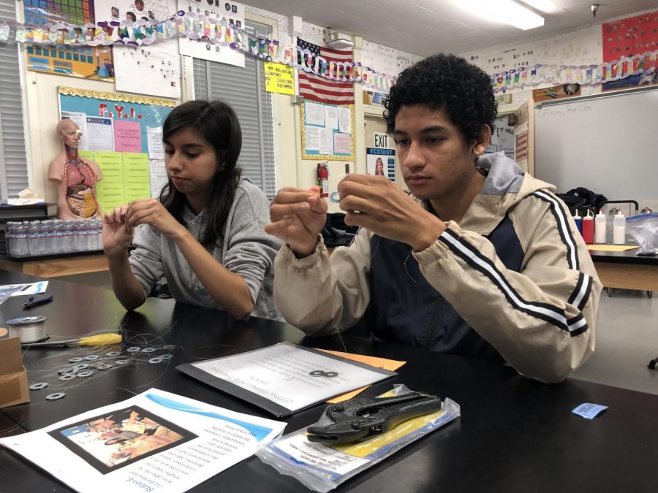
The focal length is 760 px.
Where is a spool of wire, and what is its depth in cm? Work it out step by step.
Location: (28, 329)
Opposite edges: (7, 326), (44, 330)
Apparent size = √((44 − 7)² + (330 − 326)²) = 37 px
Real size ≈ 6.3 cm
Distance = focal length × real size ÷ apparent size = 760 × 6.3 ÷ 37 = 129.4 cm
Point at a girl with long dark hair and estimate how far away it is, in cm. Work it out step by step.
Location: (197, 223)
Opposite edges: (194, 304), (202, 101)
Apparent size = √((202 − 194)² + (304 − 101)²) = 203 px
Real size ≈ 43.1 cm
Distance = focal length × real size ÷ apparent size = 760 × 43.1 ÷ 203 = 161.4 cm
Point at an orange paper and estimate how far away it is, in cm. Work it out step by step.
Location: (366, 361)
Opposite edges: (327, 401), (406, 361)
Apparent size = √((406 − 327)² + (401 − 361)²) = 89 px
Real size ≈ 13.1 cm
Distance = focal length × real size ÷ apparent size = 760 × 13.1 ÷ 89 = 111.9 cm
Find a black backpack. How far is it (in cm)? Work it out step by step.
Location: (583, 200)
Opposite edges: (557, 195), (605, 201)
Apparent size = √((605 − 557)² + (201 − 195)²) = 48 px
Real size ≈ 25.2 cm
Distance = focal length × real size ÷ apparent size = 760 × 25.2 ÷ 48 = 399.0 cm
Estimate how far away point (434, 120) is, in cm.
132.7
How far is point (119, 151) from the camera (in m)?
3.032
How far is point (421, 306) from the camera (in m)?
1.300
